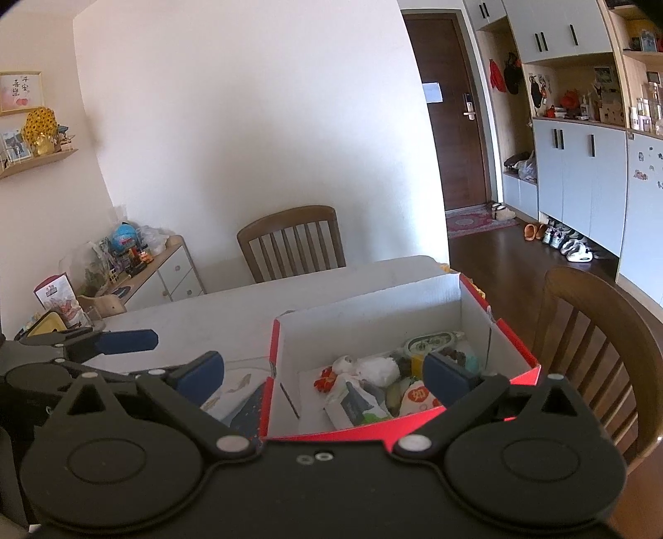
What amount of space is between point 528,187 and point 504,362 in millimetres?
2593

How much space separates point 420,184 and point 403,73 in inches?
20.67

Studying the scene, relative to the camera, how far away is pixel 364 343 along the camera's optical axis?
459 millimetres

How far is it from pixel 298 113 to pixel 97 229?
1103mm

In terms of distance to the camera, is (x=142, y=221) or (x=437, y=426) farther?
(x=142, y=221)

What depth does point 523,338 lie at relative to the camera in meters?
1.331

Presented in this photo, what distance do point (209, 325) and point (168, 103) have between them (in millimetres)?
1127

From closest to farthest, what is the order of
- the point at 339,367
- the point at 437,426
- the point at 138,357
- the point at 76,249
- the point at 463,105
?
the point at 437,426 → the point at 339,367 → the point at 138,357 → the point at 76,249 → the point at 463,105

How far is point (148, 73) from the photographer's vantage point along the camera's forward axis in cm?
103.4

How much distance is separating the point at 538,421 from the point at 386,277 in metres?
0.626

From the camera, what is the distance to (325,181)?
132.7 cm

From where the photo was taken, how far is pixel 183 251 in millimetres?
1419

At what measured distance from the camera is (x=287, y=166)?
129.3 cm

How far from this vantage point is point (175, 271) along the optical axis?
131.7cm

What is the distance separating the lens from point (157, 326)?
0.737 meters

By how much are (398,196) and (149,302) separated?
1.162 m

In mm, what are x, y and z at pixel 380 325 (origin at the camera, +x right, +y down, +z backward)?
(82, 61, -448)

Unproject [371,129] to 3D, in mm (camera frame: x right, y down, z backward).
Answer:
(203, -665, -1214)

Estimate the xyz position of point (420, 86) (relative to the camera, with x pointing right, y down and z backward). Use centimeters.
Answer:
(42.0, -86.1, -110.8)

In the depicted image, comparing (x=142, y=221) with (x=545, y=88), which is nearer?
(x=142, y=221)

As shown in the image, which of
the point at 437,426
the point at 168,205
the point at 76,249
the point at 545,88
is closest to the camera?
the point at 437,426

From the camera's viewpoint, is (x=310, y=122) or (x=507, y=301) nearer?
(x=310, y=122)

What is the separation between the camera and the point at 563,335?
49.8 cm
